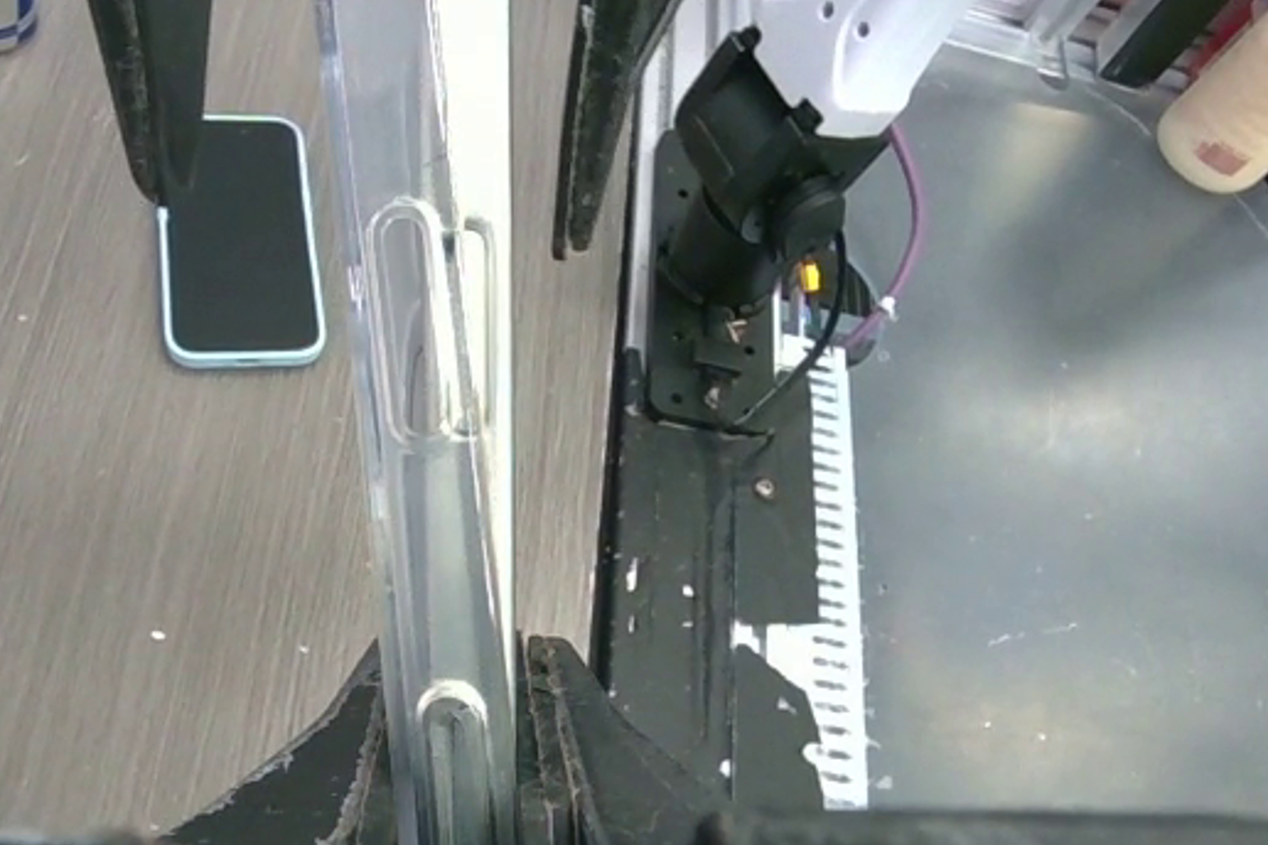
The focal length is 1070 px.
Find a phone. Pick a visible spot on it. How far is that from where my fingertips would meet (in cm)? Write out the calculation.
Where the fingertips would meet: pixel (473, 649), depth ≈ 14.9 cm
Phone: pixel (232, 219), depth ≈ 54.1 cm
Ahead = object depth - fingertip depth = 54.1 - 14.9 = 39.2 cm
Right of the fingertips ≈ -13.2 cm
Down from the fingertips ≈ -17.1 cm
Total distance = √(ahead² + right² + down²) = √(39.2² + (-13.2)² + (-17.1)²) = 44.8 cm
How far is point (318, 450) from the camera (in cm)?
50.9
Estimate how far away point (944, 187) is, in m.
0.674
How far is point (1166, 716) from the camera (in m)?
0.543
